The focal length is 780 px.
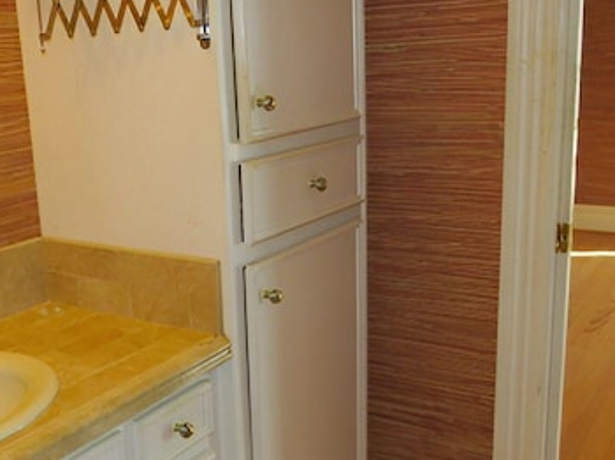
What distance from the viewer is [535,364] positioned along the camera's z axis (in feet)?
6.25

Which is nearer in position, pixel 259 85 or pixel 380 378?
pixel 259 85

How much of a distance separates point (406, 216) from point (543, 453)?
68cm

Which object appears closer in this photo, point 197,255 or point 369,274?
point 197,255

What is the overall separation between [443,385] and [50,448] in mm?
1128

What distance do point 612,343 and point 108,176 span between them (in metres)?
2.80

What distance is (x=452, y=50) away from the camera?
6.05 ft

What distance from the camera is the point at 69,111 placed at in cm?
171

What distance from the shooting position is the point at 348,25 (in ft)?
6.14

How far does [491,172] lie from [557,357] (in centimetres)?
48

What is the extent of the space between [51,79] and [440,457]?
1.37 meters

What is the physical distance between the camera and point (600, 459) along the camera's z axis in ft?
8.93

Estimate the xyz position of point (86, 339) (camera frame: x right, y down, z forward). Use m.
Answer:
(-0.46, 0.23, 1.60)

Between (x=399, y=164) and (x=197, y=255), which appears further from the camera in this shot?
(x=399, y=164)

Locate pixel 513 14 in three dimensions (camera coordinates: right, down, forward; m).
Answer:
(0.45, -0.47, 1.75)

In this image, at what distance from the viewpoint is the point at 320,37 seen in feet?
5.76

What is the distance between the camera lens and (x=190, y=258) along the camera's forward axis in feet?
5.24

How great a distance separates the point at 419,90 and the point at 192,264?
2.35ft

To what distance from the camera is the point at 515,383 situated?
6.34 feet

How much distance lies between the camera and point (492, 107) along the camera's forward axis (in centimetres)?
183

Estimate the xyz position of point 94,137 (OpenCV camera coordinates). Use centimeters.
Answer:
(-47, -20, 168)
